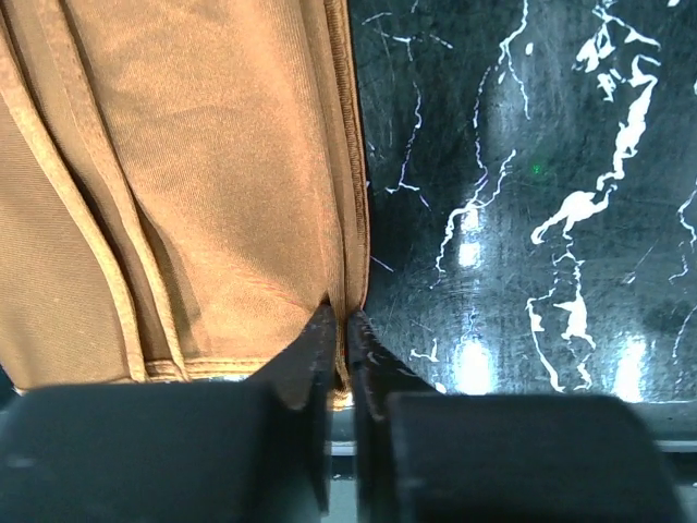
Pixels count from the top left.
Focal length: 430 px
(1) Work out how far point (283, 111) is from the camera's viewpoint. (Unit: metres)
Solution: 0.115m
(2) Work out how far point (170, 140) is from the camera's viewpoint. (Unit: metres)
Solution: 0.123m
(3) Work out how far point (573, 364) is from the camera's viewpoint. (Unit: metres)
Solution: 0.149m
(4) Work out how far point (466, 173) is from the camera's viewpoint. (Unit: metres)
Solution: 0.123m
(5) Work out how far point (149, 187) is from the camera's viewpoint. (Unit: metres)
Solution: 0.130m
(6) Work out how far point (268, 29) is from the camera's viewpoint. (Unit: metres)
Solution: 0.105m
